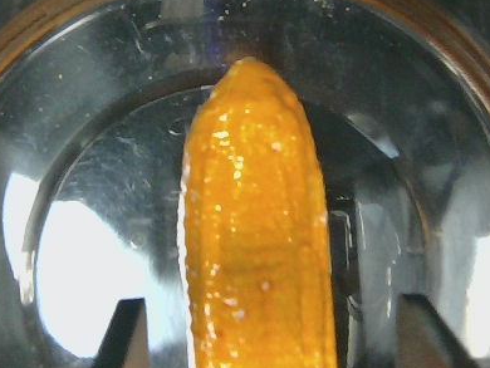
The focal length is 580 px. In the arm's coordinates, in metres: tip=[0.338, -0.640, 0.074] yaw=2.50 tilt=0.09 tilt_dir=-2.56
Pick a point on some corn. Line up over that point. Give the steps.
Corn: pixel (254, 240)
Spot straight below the gripper: (270, 327)
Gap right in the picture: about -0.005 m
Gap up in the picture: about 0.028 m
Picture right, in the arm's axes = (cos(yaw), sin(yaw)) = (cos(2.50), sin(2.50)) = (-0.801, 0.598)
Picture up, in the arm's axes = (-sin(yaw), cos(yaw)) = (-0.598, -0.801)
Move = gap right * picture right + gap up * picture up = -0.005 * (-0.801, 0.598) + 0.028 * (-0.598, -0.801) = (-0.013, -0.025) m
New position = tip + move = (0.338, -0.640) + (-0.013, -0.025) = (0.325, -0.665) m
Length of the move = sqrt((-0.013)^2 + (-0.025)^2) = 0.028 m
Lined up before moving (within 0.02 m)? 0.028 >= 0.02, so no
